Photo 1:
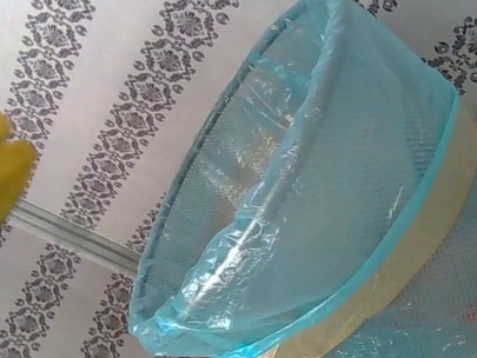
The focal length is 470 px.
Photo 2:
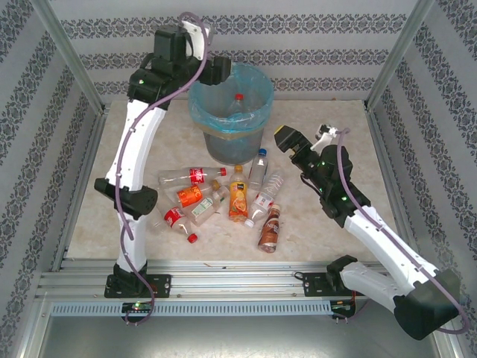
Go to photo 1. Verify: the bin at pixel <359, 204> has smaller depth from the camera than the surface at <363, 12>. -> Yes
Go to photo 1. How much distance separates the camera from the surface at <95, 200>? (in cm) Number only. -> 82.7
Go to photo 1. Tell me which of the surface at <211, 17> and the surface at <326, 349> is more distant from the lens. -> surface at <211, 17>
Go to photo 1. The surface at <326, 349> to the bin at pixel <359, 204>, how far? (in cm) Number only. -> 8.8
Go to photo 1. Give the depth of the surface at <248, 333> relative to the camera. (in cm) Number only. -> 23.6
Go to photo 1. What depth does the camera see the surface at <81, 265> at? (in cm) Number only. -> 88.0
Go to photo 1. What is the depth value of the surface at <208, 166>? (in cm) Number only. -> 44.2
